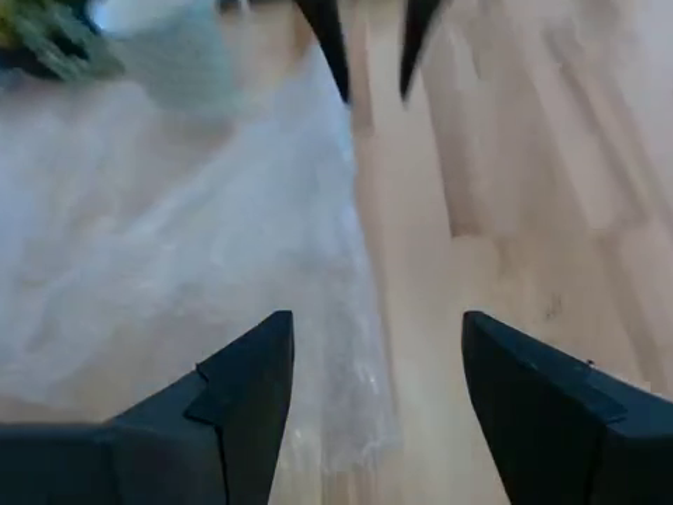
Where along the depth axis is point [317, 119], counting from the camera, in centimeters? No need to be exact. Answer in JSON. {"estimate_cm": 39}
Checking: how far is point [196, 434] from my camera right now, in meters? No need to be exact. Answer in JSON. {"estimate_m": 0.05}
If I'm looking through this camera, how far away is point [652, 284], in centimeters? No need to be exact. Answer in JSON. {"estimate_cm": 27}
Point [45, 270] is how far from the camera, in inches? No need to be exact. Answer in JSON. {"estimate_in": 14}
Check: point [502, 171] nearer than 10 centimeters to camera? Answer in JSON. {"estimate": false}
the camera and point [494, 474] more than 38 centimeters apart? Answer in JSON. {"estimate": false}
